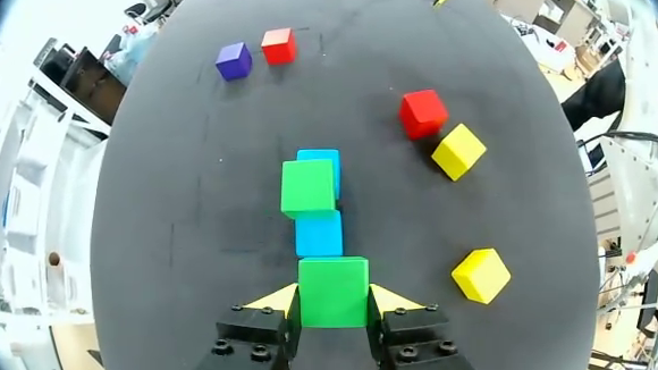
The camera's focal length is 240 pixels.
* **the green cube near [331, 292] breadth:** 1.2 inches
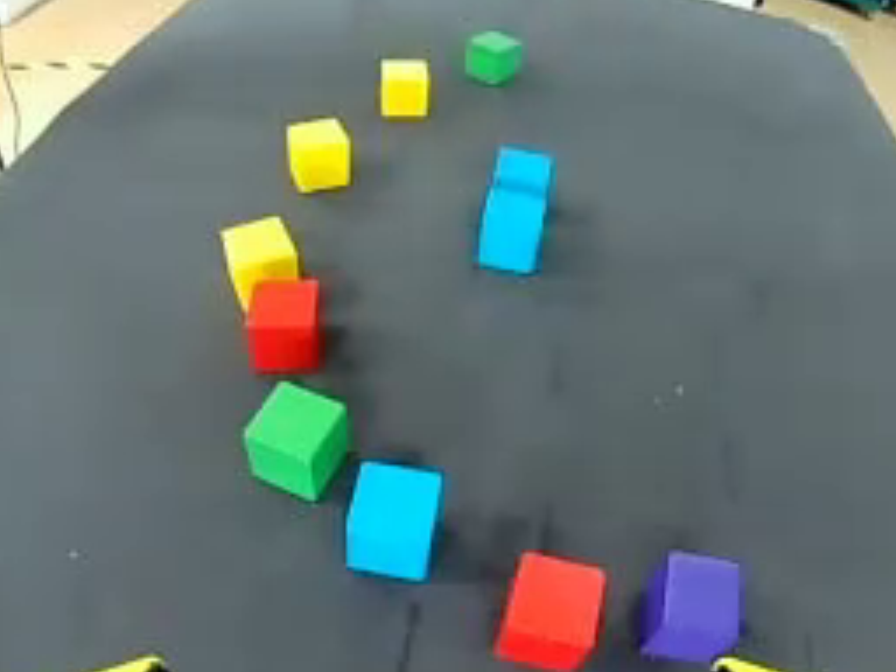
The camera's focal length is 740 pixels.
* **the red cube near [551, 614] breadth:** 1.2 inches
